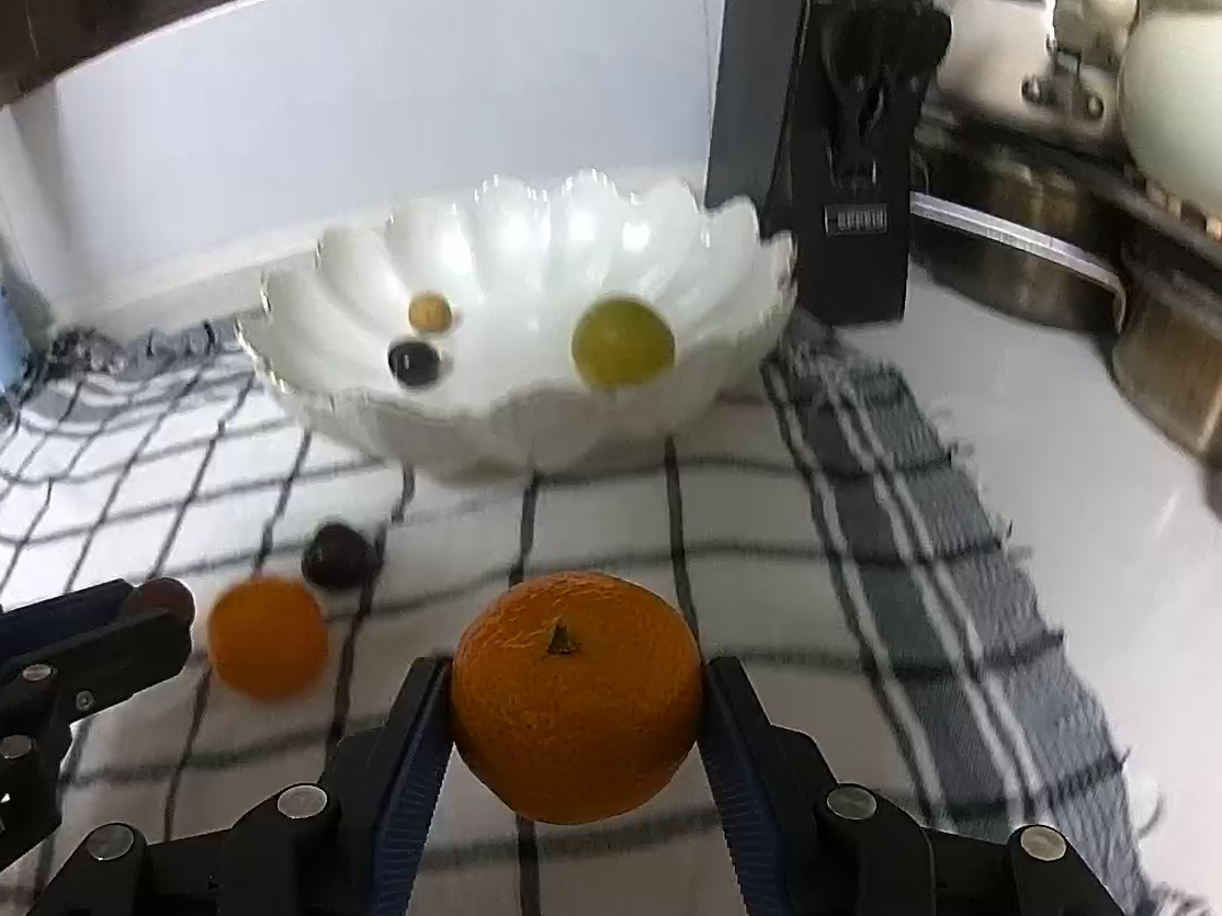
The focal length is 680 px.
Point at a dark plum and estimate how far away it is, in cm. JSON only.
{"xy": [338, 554], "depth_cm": 24.8}
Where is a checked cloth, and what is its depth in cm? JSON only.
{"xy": [840, 570], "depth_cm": 24.1}
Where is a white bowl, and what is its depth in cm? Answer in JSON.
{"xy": [522, 351], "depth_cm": 37.3}
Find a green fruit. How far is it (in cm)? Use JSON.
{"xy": [623, 342], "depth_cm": 29.8}
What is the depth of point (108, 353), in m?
0.437
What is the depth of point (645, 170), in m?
0.489
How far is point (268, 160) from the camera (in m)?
0.430
